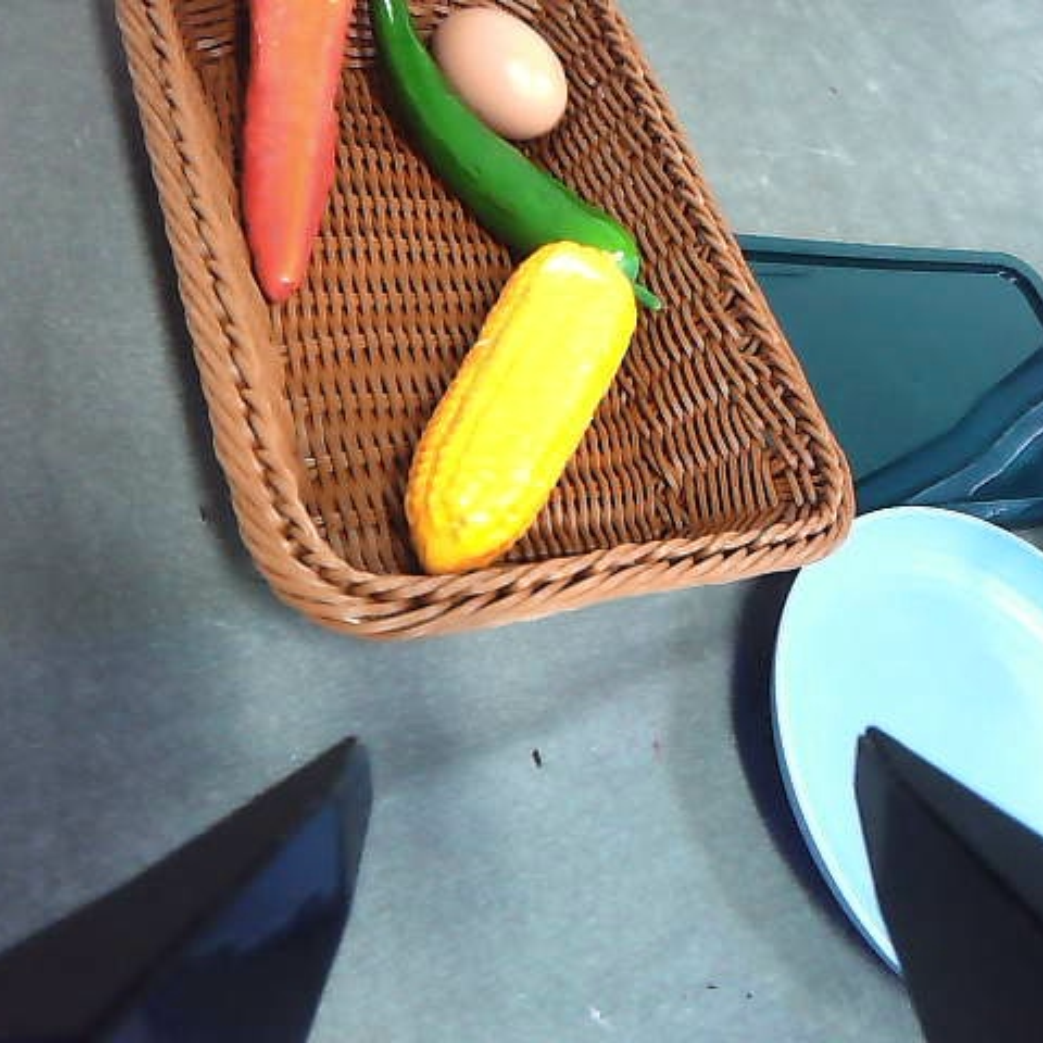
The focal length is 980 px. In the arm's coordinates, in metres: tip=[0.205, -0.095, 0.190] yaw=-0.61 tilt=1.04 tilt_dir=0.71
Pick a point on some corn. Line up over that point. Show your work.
Corn: at (518, 405)
Where the gripper would land: (359, 1015)
Offset right in the picture: about 0.013 m
Offset up in the picture: about 0.160 m
Picture right, in the arm's axes = (cos(yaw), sin(yaw)) = (cos(-0.61), sin(-0.61)) = (0.820, -0.573)
Picture up, in the arm's axes = (-sin(yaw), cos(yaw)) = (0.573, 0.820)
Move = offset right * picture right + offset up * picture up = 0.013 * (0.820, -0.573) + 0.160 * (0.573, 0.820) = (0.102, 0.124) m
Target = tip + move = (0.205, -0.095) + (0.102, 0.124) = (0.307, 0.029) m
Length of the move = sqrt(0.102^2 + 0.124^2) = 0.161 m
Lined up to begin with (within 0.02 m)? 0.161 >= 0.02, so no
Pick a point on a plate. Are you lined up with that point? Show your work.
Plate: at (994, 718)
Where the gripper would land: (359, 1015)
Offset right in the picture: about 0.236 m
Offset up in the picture: about 0.123 m
Picture right, in the arm's axes = (cos(yaw), sin(yaw)) = (cos(-0.61), sin(-0.61)) = (0.820, -0.573)
Picture up, in the arm's axes = (-sin(yaw), cos(yaw)) = (0.573, 0.820)
Move = offset right * picture right + offset up * picture up = 0.236 * (0.820, -0.573) + 0.123 * (0.573, 0.820) = (0.264, -0.034) m
Target = tip + move = (0.205, -0.095) + (0.264, -0.034) = (0.469, -0.129) m
Length of the move = sqrt(0.264^2 + (-0.034)^2) = 0.266 m
Lined up (within 0.02 m)? 0.266 >= 0.02, so no
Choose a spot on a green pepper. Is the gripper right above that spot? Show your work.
Green pepper: at (474, 159)
Where the gripper would land: (359, 1015)
Offset right in the picture: about -0.009 m (measured in the arm's xy plane; from this camera angle, the point appears right of the landing spot)
Offset up in the picture: about 0.288 m
Picture right, in the arm's axes = (cos(yaw), sin(yaw)) = (cos(-0.61), sin(-0.61)) = (0.820, -0.573)
Picture up, in the arm's axes = (-sin(yaw), cos(yaw)) = (0.573, 0.820)
Move = offset right * picture right + offset up * picture up = -0.009 * (0.820, -0.573) + 0.288 * (0.573, 0.820) = (0.158, 0.241) m
Target = tip + move = (0.205, -0.095) + (0.158, 0.241) = (0.363, 0.146) m
Length of the move = sqrt(0.158^2 + 0.241^2) = 0.288 m
Lined up (within 0.02 m)? 0.288 >= 0.02, so no
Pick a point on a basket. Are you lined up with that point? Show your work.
Basket: at (340, 574)
Where the gripper would land: (359, 1015)
Offset right in the picture: about -0.031 m
Offset up in the picture: about 0.082 m
Picture right, in the arm's axes = (cos(yaw), sin(yaw)) = (cos(-0.61), sin(-0.61)) = (0.820, -0.573)
Picture up, in the arm's axes = (-sin(yaw), cos(yaw)) = (0.573, 0.820)
Move = offset right * picture right + offset up * picture up = -0.031 * (0.820, -0.573) + 0.082 * (0.573, 0.820) = (0.022, 0.085) m
Target = tip + move = (0.205, -0.095) + (0.022, 0.085) = (0.227, -0.010) m
Length of the move = sqrt(0.022^2 + 0.085^2) = 0.088 m
Lined up (within 0.02 m)? 0.088 >= 0.02, so no
